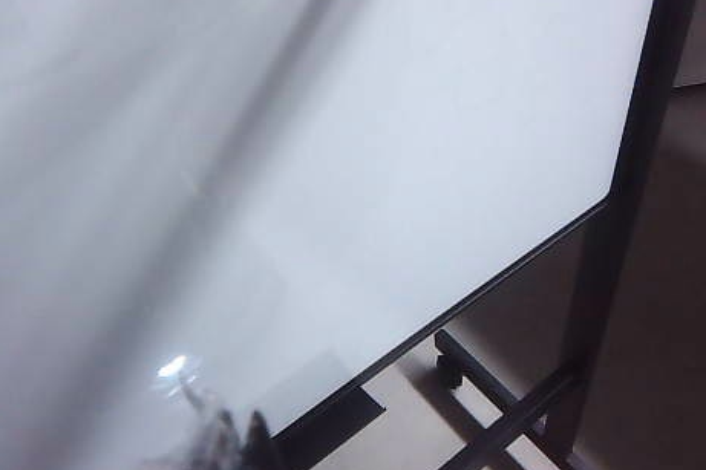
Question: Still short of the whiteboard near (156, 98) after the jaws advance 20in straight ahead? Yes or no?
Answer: no

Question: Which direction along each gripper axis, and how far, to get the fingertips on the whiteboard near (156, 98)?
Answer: left: 2.4in / down: 1.9in / forward: 8.8in

